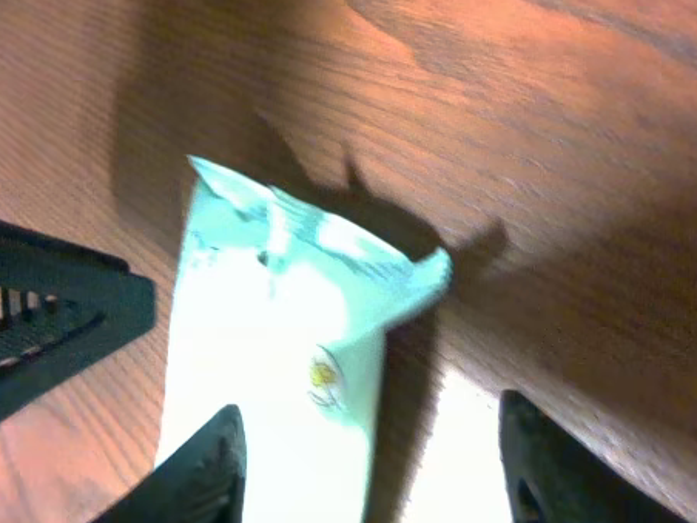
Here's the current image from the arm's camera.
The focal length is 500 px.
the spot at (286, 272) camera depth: 115 mm
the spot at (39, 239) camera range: 134 mm
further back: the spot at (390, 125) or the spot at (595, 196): The spot at (390, 125)
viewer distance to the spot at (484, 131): 112 mm
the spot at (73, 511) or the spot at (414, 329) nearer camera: The spot at (414, 329)
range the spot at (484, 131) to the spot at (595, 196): 28 mm
